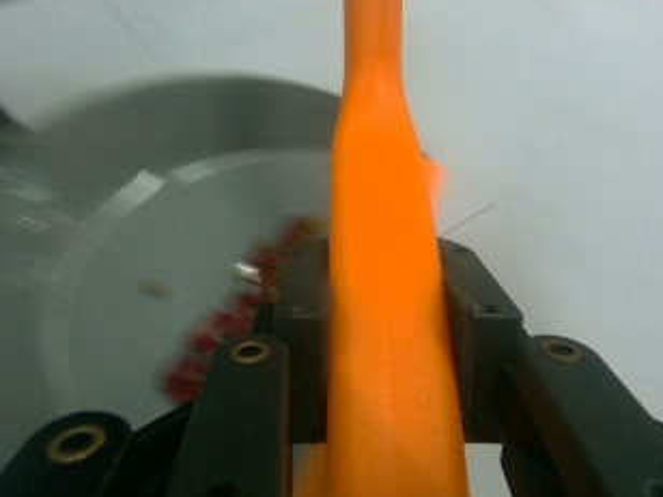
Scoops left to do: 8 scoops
Is the point located at (382, 209) less than 5.3 cm out from the lens? Return JSON.

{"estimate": false}

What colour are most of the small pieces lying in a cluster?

Red

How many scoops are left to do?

There are 8 scoops left to do.

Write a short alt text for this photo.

A robot gripper holds a long orange handle beside a round container with small red pieces in it.

which one is more distant pixel (603, 476) or pixel (48, 59)
Return JSON.

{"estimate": "pixel (48, 59)"}

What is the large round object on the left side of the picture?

A bowl or pan

